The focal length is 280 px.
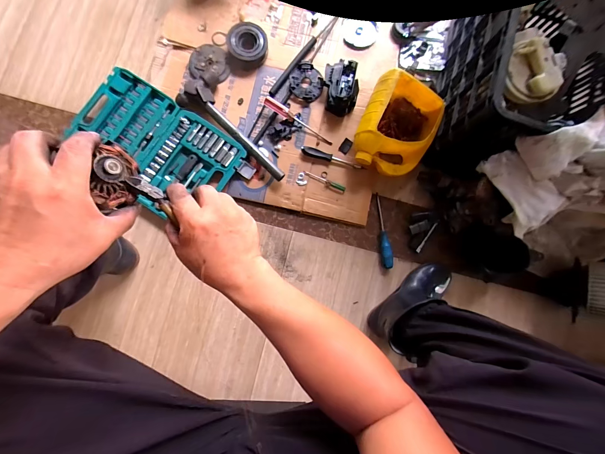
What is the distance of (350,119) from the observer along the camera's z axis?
732 millimetres

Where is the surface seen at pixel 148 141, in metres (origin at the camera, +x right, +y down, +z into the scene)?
(-0.374, -0.208, 0.680)

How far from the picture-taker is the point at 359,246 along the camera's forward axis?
733mm

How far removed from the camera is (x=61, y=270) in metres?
0.234

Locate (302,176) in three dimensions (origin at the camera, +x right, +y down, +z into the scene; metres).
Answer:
(0.000, -0.129, 0.710)

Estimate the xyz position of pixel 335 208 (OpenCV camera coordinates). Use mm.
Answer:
(83, -48, 711)

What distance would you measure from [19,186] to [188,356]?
0.575 meters

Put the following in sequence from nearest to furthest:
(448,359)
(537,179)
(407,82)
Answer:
(448,359) → (537,179) → (407,82)

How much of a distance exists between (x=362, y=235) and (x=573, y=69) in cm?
52.2

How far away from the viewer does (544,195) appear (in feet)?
1.743

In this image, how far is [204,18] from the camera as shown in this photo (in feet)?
2.470

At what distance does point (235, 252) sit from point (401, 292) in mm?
518

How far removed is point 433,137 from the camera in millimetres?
665

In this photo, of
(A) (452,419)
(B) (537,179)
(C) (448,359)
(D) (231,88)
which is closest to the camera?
(A) (452,419)

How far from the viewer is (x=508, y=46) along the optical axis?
49.5 centimetres

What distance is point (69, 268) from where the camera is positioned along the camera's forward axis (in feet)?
0.786

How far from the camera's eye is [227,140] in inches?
26.96

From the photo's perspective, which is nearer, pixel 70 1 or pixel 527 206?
pixel 527 206

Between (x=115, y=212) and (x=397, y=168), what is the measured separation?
1.947 feet

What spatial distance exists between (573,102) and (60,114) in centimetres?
128.1

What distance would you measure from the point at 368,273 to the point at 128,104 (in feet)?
2.429

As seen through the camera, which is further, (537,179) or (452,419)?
(537,179)

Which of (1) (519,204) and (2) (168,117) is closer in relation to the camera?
(1) (519,204)
